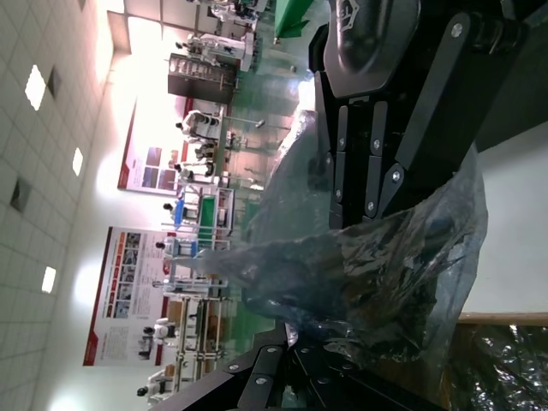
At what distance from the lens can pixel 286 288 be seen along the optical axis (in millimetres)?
134

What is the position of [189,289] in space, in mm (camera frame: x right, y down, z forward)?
(-1399, 1466, 5727)

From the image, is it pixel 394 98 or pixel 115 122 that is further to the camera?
pixel 115 122

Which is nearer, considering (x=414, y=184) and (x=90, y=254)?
(x=414, y=184)

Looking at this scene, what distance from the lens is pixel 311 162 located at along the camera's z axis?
0.681 feet

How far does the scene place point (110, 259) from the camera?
6.08 m

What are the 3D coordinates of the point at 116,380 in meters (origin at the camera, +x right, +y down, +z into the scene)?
(-2.713, 3.097, 5.828)

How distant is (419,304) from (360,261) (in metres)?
0.04

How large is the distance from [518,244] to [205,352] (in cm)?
579.5

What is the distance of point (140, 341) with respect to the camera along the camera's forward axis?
592.6cm

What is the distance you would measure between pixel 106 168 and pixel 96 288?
227.7 centimetres

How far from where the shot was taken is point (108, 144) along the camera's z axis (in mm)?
6578

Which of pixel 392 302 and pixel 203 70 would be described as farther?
pixel 203 70

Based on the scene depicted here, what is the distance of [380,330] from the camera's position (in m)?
0.14

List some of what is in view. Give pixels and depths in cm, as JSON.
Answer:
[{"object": "bag", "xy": [377, 274], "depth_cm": 13.6}]

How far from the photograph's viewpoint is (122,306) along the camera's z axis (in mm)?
5949

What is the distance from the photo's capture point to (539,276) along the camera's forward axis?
1.225ft

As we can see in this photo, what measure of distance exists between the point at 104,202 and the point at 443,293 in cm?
703.7
